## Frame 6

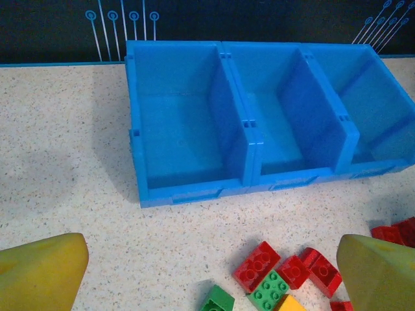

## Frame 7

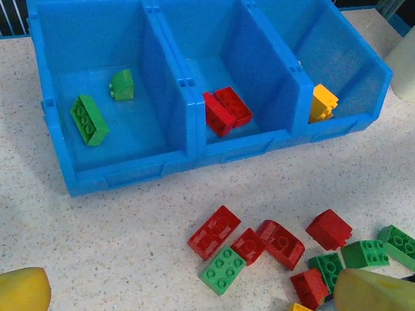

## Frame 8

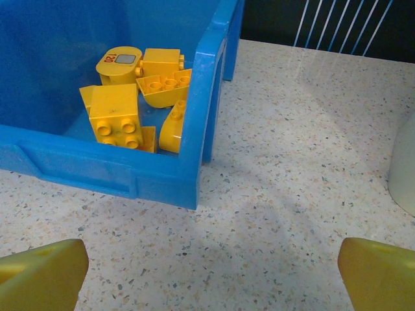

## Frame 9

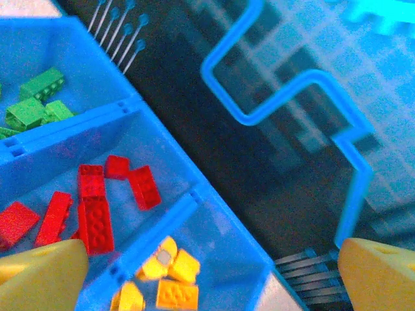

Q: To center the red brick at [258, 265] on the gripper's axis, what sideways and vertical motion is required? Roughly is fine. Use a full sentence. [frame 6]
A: Before approaching the red brick at [258, 265], the arm must first move 3 inches to the right and 8 inches down.
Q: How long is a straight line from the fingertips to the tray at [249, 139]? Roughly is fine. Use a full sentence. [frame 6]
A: The separation between the fingertips and the tray at [249, 139] measures 10 inches.
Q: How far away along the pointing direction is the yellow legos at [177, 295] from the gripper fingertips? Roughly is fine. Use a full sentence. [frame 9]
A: The gripper's remaining advance to be level with the yellow legos at [177, 295] is 6 inches.
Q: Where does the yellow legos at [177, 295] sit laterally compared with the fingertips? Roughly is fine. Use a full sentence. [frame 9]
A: The side-to-side move that centers the gripper on the yellow legos at [177, 295] is 2 inches to the left.
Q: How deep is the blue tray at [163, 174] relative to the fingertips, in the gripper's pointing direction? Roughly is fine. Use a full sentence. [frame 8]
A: Along the tool axis, the blue tray at [163, 174] sits beyond the tool tip by 2 inches.
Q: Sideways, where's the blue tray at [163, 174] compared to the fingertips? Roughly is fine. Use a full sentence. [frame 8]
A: The left/right displacement of the blue tray at [163, 174] relative to the tool tip is 1 inch to the left.
